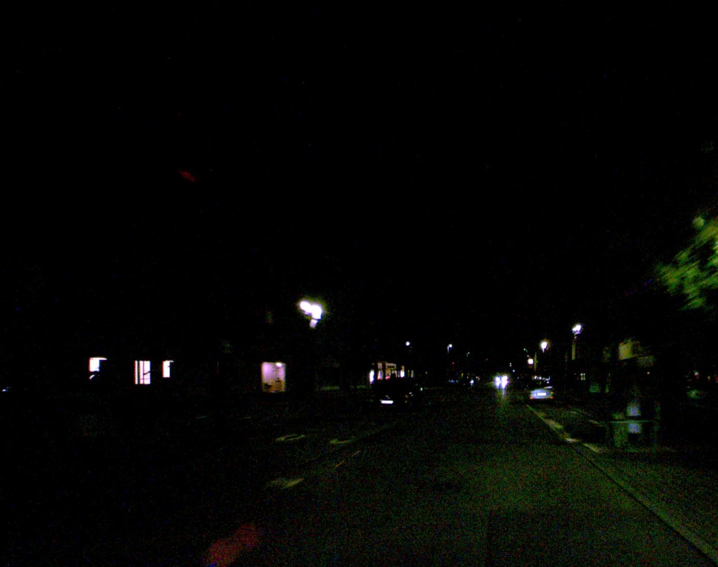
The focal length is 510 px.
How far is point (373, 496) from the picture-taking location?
6745 mm

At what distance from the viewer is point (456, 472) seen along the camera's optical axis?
8.23 m

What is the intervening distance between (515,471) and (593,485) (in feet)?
5.66

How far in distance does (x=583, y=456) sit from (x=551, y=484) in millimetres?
3017

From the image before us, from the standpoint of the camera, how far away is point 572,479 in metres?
7.08

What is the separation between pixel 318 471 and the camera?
9.20m

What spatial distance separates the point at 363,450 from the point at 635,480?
6599 millimetres

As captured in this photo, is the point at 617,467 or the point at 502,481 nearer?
the point at 502,481

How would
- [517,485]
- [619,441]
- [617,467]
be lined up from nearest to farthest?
[517,485] < [617,467] < [619,441]

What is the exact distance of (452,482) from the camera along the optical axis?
7.43m

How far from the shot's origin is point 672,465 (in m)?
7.18

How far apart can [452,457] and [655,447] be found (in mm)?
4236

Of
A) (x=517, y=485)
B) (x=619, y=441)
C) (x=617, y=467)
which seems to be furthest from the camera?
(x=619, y=441)

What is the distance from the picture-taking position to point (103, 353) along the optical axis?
24871 mm

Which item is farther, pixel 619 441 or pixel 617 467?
pixel 619 441

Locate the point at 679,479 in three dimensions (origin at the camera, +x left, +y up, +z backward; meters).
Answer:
(-4.49, -2.69, -6.21)

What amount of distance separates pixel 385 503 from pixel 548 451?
5469 mm

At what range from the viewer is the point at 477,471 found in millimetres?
8192

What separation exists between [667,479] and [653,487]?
0.54 metres

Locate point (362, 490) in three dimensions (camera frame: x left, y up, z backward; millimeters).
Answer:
(15, -2867, -7129)

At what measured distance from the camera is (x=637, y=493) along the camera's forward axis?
5.80m

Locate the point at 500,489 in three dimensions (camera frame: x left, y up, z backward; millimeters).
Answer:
(-1912, -2826, -6705)
